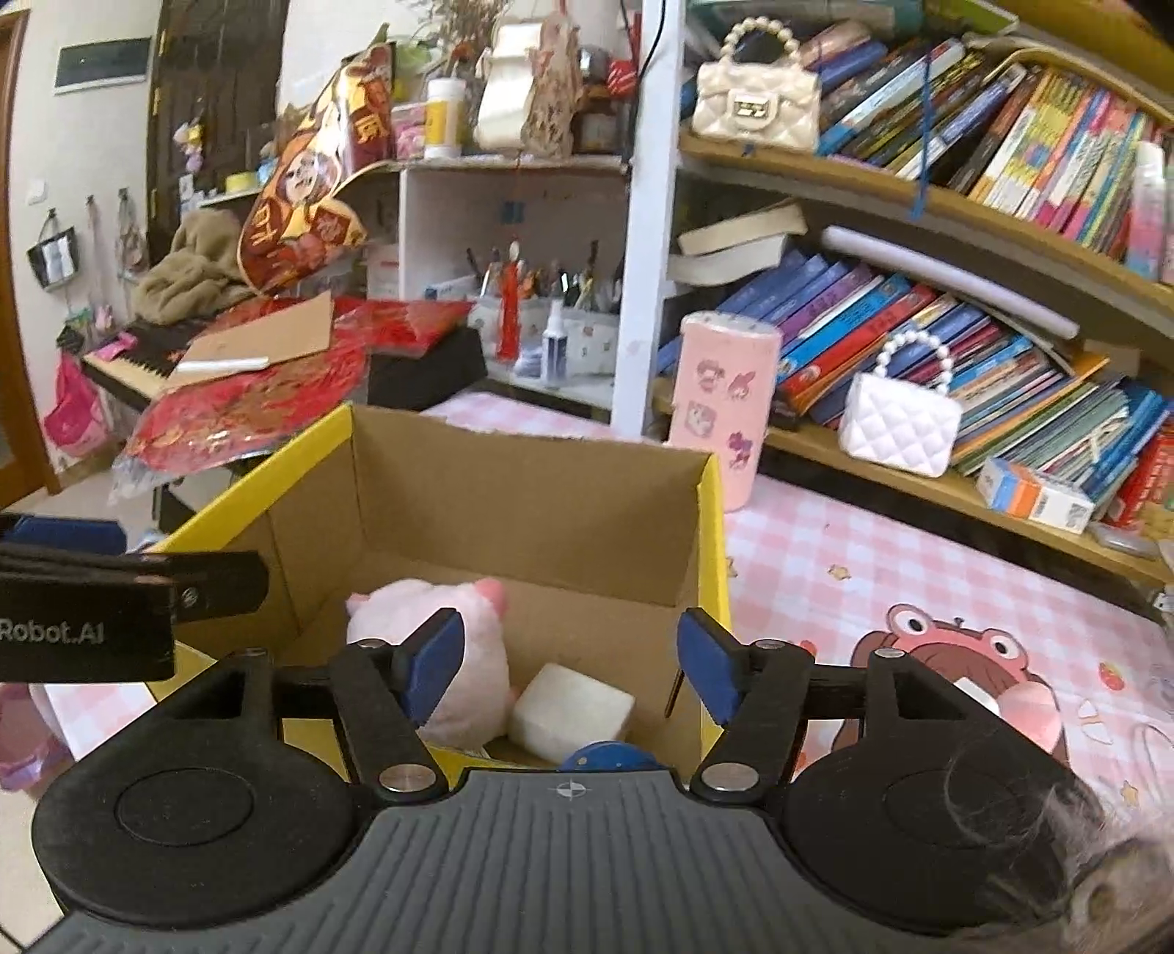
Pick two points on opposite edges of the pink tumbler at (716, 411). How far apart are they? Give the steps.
Real size ≈ 8.3 cm
Edge pixels: (671, 404), (768, 419)
Size in the image = sqrt((768 - 671)^2 + (419 - 404)^2) = 98 px
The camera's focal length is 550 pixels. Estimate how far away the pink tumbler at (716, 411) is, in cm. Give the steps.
Distance from the camera = focal length * real size / size in the image = 550 * 8.3 / 98 = 46.6 cm
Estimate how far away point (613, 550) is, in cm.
34.0
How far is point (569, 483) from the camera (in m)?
0.33
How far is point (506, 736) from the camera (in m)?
0.25
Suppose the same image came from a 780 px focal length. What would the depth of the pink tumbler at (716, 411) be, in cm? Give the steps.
Distance from the camera = focal length * real size / size in the image = 780 * 8.3 / 98 = 66.1 cm
